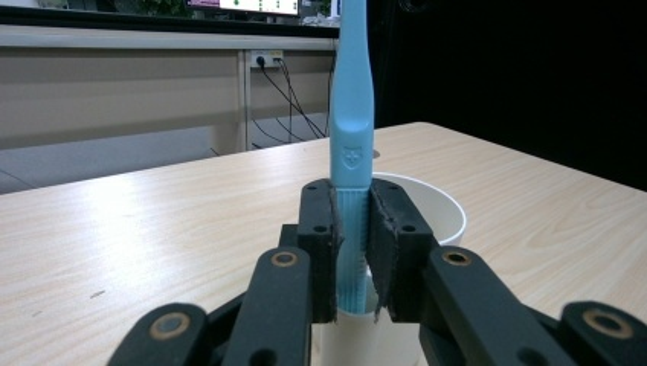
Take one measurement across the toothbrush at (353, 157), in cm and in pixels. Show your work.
Actual size ≈ 1.1 cm
Opposite edges: (331, 157), (371, 157)
Apparent size = 371 - 331 = 40 px
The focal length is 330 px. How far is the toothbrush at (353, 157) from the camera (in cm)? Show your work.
Depth = focal length · actual size / apparent size = 330 · 1.1 / 40 = 9.1 cm
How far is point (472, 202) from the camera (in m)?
0.385
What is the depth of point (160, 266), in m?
0.254
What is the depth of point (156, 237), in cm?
28.5
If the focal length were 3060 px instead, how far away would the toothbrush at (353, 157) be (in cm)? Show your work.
Depth = focal length · actual size / apparent size = 3060 · 1.1 / 40 = 84.2 cm
